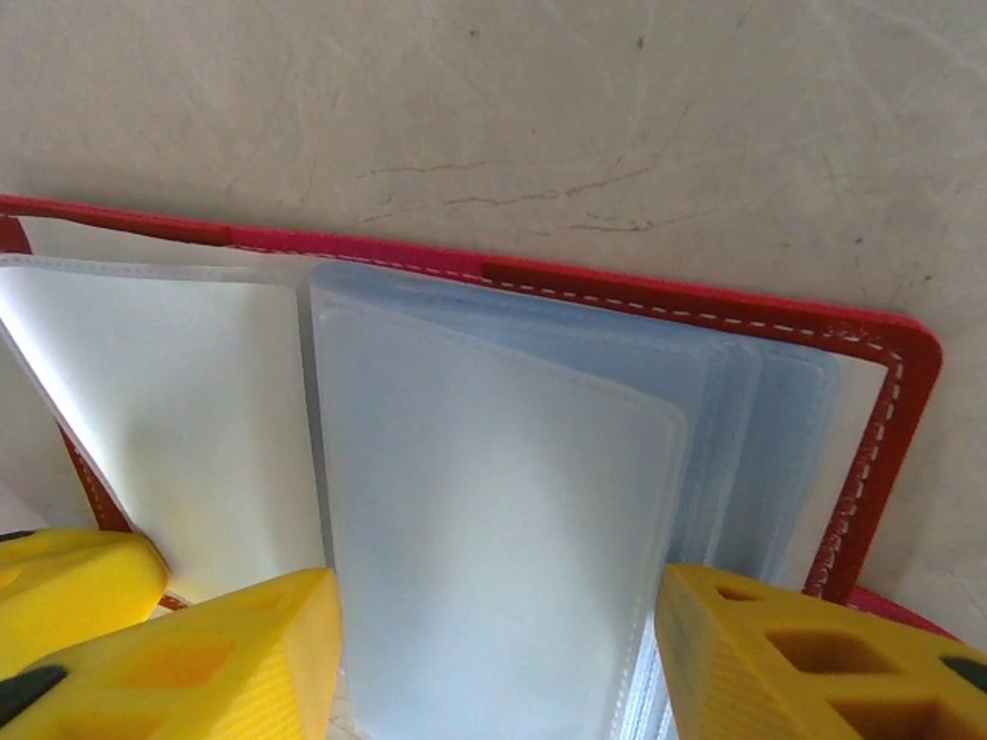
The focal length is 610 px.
Need the left-right offset of the red card holder seen at (889, 339) wrt the fingertips.
Answer: Roughly 0.048 m to the right for the red card holder seen at (889, 339).
Figure out if the end effector must move up or down in its own image frame to point at the red card holder seen at (889, 339).
Answer: The answer is up.
Depth to the red card holder seen at (889, 339), please.
Answer: The red card holder seen at (889, 339) sits about 0.073 m away.
